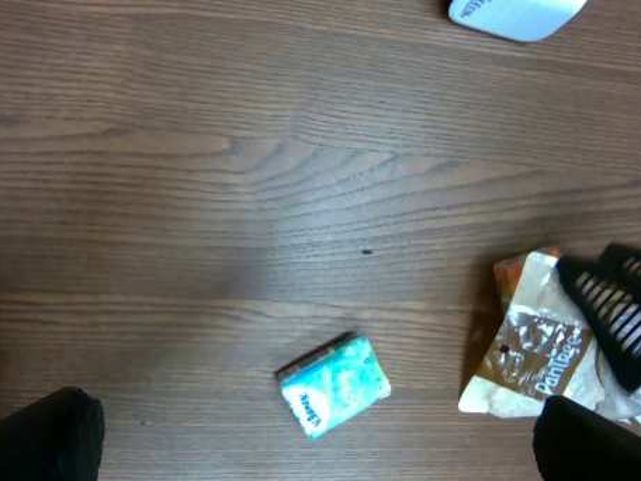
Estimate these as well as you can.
the teal packet at <335, 381> breadth - 73 mm
depth of the teal packet at <335, 381> - 341 mm
